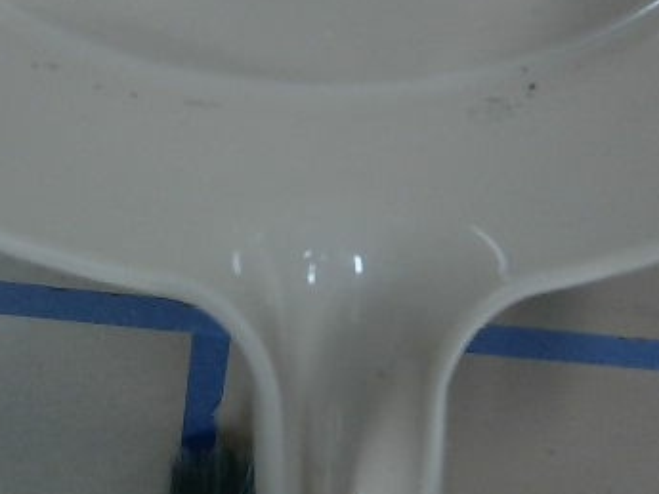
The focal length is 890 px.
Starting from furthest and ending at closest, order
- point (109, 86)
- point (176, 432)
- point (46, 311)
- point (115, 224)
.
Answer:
point (176, 432) → point (46, 311) → point (109, 86) → point (115, 224)

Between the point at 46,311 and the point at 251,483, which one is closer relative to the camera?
the point at 46,311

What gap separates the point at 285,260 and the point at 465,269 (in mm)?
30

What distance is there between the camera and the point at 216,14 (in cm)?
17.5

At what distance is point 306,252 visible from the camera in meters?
0.152

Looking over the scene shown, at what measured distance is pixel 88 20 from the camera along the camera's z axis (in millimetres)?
171

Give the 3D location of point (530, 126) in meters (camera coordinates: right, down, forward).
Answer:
(0.037, -0.022, 0.166)

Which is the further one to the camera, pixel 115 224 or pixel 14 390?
pixel 14 390

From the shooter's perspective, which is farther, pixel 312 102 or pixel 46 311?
pixel 46 311

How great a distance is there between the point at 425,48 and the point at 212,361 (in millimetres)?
98

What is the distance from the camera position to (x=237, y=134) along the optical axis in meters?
0.162

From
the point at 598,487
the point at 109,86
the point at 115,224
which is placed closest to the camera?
the point at 115,224

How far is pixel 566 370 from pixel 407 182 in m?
0.102

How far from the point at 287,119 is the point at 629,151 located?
0.063 meters

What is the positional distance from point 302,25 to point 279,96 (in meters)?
0.015

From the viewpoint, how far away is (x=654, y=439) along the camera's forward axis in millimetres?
255

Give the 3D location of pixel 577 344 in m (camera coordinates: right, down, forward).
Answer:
(0.064, 0.025, 0.234)

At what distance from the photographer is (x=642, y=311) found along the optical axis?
9.08 inches

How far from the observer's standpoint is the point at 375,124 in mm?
174

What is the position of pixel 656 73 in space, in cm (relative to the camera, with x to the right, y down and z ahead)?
(6.0, -3.2, 16.7)

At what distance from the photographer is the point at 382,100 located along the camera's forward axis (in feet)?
0.589

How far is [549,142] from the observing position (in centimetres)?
16.2

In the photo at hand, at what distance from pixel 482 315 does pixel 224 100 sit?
65 millimetres
